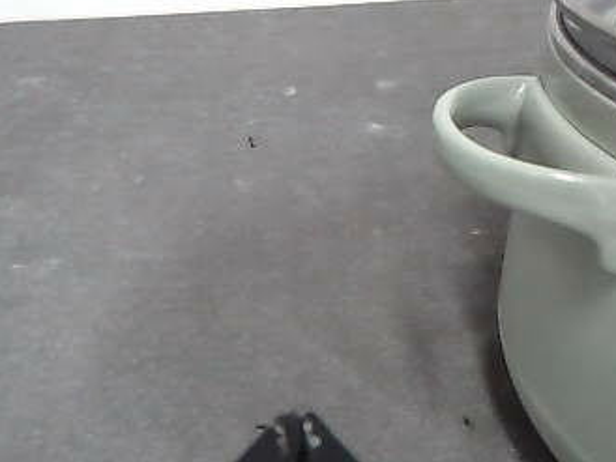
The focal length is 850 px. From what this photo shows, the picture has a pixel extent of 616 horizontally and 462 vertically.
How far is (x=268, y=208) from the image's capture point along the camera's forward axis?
1.445ft

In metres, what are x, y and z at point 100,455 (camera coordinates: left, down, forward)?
(0.073, 0.079, 0.294)

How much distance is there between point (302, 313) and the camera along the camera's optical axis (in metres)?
0.36

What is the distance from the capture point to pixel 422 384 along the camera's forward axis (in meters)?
0.32

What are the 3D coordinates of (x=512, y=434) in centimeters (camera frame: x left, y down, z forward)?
(-7.1, 7.1, 29.5)

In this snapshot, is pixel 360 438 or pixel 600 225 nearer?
pixel 600 225

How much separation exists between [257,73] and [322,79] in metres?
0.05

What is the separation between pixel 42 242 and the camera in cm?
41.9

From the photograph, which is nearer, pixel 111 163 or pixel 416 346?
pixel 416 346

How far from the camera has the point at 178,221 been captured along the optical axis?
0.43m

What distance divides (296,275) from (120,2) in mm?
437

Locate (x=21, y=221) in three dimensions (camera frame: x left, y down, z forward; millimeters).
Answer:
(148, -5, 438)

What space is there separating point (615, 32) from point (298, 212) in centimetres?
24.4

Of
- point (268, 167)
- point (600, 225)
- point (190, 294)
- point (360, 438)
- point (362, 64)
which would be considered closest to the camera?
point (600, 225)

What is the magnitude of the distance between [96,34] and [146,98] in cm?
15.6

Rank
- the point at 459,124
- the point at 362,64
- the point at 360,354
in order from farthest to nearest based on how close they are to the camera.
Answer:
1. the point at 362,64
2. the point at 360,354
3. the point at 459,124

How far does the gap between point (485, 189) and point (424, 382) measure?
0.426ft

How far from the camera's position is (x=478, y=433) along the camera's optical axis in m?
0.30

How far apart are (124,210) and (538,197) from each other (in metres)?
0.29

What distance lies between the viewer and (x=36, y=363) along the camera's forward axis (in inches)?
13.32

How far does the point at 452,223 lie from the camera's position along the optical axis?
41.9 centimetres

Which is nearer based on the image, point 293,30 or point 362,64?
point 362,64

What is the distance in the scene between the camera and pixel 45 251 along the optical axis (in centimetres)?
41.1
